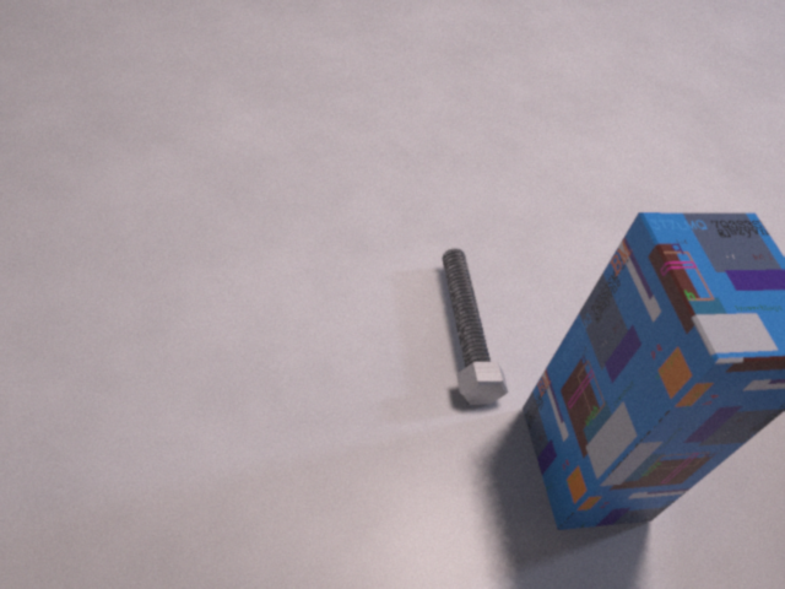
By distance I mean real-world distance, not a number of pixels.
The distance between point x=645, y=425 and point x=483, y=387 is 9 centimeters.
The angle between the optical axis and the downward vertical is 40°.
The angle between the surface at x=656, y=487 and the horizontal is 90°.
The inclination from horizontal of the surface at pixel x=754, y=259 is 0°.
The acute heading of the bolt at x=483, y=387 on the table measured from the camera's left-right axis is 83°.
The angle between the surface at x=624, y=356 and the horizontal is 90°.
